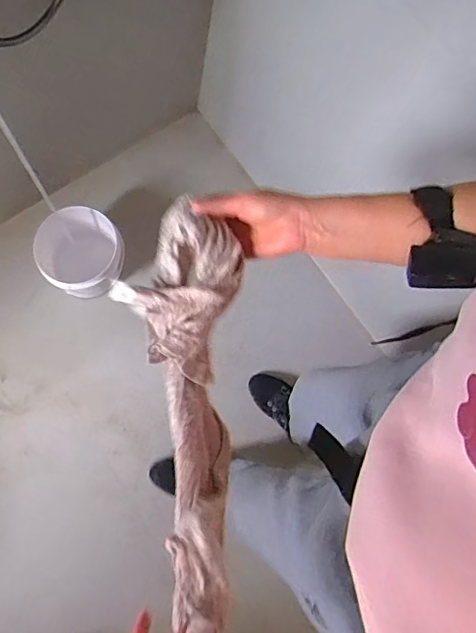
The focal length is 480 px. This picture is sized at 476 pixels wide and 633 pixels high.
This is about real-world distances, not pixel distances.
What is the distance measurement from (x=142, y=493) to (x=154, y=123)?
0.989 metres

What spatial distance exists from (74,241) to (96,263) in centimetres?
9.2

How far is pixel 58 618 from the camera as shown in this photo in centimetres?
122.0

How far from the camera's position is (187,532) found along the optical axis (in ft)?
1.564

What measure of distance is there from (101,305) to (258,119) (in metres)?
0.649

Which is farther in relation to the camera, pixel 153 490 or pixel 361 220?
pixel 153 490

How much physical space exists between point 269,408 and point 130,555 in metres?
0.504

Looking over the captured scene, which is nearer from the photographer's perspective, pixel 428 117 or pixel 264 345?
pixel 428 117

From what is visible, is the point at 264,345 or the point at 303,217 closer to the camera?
the point at 303,217

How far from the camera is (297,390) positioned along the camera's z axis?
97.1 cm

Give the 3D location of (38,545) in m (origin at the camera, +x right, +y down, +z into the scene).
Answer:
(-0.517, 0.583, 1.252)

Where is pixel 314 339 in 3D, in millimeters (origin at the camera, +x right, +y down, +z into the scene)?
(203, 54, 1405)

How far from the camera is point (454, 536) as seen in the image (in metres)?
0.301

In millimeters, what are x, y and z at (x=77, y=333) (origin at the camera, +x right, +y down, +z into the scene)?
(-451, 45, 1309)

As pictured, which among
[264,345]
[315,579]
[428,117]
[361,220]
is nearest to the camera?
[361,220]

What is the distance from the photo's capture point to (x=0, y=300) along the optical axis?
1251 millimetres

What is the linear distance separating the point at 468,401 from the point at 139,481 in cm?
109.9

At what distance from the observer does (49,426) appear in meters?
1.274

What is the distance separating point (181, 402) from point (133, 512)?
34.74 inches

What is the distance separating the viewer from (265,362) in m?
1.395

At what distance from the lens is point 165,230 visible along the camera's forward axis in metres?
0.494

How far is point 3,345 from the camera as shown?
1254 millimetres

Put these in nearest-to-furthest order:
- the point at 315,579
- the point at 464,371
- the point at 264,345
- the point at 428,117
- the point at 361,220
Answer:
the point at 464,371, the point at 361,220, the point at 315,579, the point at 428,117, the point at 264,345
